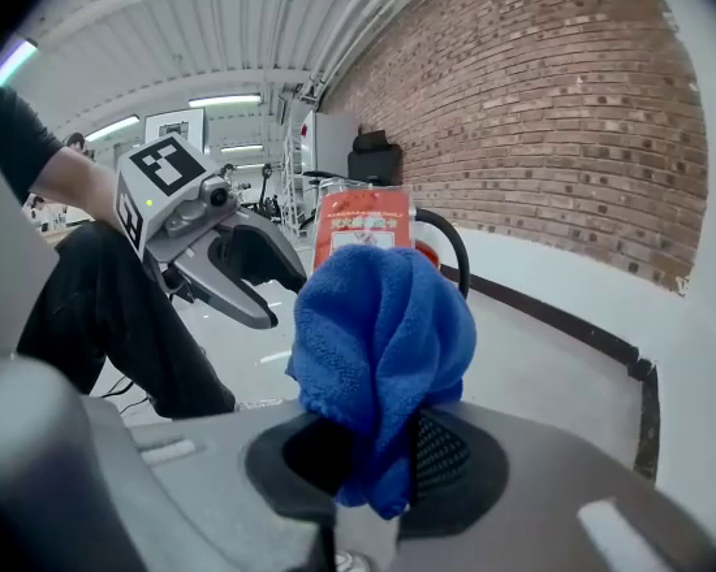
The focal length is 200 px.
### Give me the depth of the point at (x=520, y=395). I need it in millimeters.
390 mm

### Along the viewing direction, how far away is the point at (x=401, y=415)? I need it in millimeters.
75 mm

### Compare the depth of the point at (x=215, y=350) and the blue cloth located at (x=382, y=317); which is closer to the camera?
the blue cloth located at (x=382, y=317)

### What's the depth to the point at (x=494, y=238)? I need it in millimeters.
913 mm

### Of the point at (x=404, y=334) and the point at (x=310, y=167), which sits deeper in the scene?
the point at (x=310, y=167)

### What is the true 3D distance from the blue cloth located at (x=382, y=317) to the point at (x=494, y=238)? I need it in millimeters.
1141 mm

